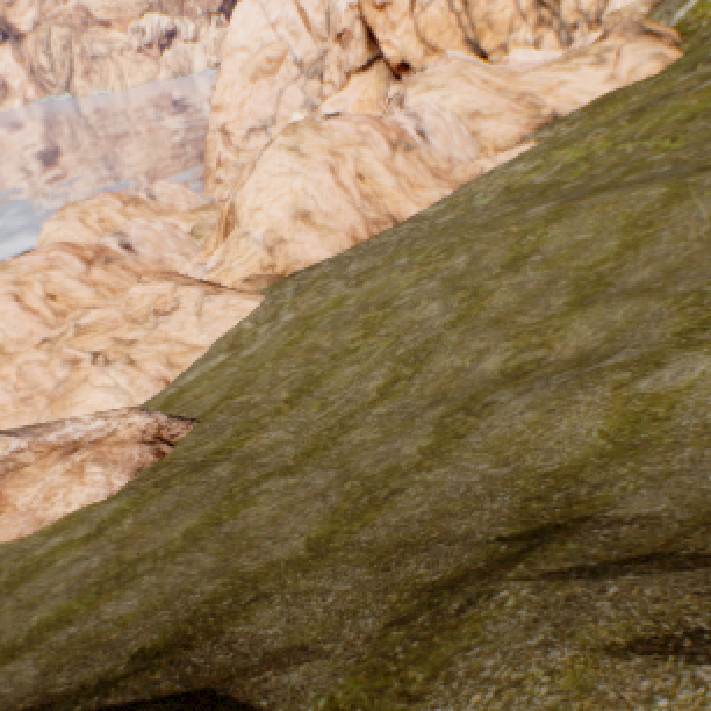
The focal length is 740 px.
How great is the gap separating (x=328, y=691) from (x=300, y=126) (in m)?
35.2

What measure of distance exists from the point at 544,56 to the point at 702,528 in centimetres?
6126

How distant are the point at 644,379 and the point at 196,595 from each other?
7172mm

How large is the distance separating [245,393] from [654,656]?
56.0ft

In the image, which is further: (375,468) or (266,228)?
(266,228)

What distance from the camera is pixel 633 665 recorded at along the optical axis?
4652 mm

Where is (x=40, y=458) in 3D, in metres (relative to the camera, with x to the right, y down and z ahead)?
(-8.12, 2.68, 18.23)

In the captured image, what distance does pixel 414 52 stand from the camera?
7312 cm

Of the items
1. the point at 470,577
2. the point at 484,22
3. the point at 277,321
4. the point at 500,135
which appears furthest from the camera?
the point at 484,22

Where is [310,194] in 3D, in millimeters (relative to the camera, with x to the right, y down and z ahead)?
(-2245, -7220, 34910)

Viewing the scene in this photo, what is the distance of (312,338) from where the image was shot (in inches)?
896

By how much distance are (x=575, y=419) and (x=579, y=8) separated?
67.1 meters

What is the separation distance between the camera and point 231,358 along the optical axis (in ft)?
81.1

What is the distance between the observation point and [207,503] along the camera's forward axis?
13.8m

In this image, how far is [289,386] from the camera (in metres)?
20.0

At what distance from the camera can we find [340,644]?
704cm

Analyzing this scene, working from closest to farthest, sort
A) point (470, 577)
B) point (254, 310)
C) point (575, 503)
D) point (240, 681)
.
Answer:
point (240, 681), point (470, 577), point (575, 503), point (254, 310)

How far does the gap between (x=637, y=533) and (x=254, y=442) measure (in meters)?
10.9

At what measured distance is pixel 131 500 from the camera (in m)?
15.5

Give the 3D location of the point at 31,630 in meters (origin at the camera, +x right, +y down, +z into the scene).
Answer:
(-4.82, 4.08, 10.25)

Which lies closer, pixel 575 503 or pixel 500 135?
pixel 575 503

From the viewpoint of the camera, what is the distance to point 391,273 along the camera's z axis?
980 inches

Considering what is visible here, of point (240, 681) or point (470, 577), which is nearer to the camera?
point (240, 681)
